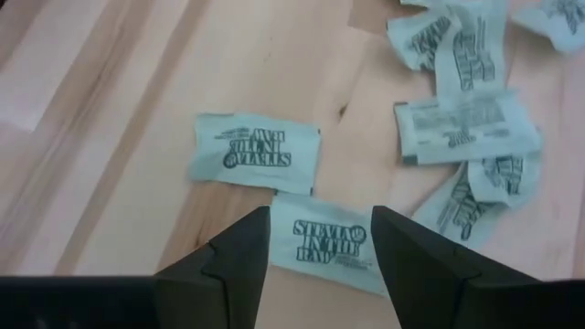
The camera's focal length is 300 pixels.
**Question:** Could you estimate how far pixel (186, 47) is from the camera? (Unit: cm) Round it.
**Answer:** The camera is 16 cm from pixel (186, 47).

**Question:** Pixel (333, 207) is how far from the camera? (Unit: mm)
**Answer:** Around 135 mm.

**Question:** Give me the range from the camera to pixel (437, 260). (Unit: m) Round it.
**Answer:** It's 0.07 m away.

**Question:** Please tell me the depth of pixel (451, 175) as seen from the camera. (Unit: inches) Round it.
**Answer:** Depth: 5 in.

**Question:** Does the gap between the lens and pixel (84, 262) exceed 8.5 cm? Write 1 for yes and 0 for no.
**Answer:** 1

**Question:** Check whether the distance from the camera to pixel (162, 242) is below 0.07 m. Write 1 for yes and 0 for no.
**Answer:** 0

